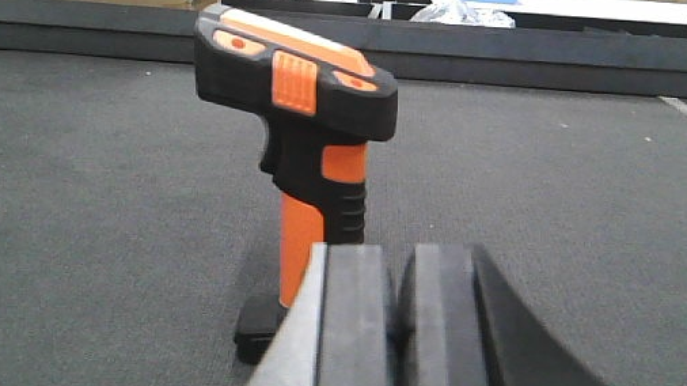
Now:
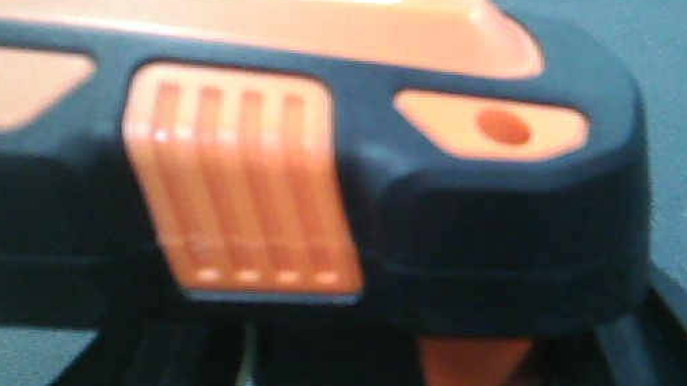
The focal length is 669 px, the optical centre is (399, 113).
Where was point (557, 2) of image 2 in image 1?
[450, 110]
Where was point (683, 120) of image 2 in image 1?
[491, 187]
